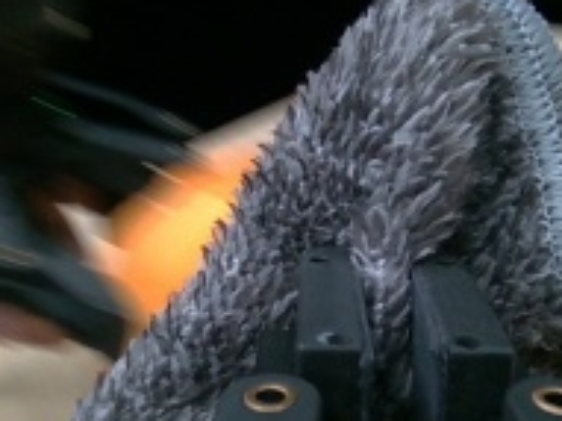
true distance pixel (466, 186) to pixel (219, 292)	3.8 centimeters
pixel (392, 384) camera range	8.6 centimeters
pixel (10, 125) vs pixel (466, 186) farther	Pixel (10, 125)
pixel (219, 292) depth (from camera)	8.8 centimeters
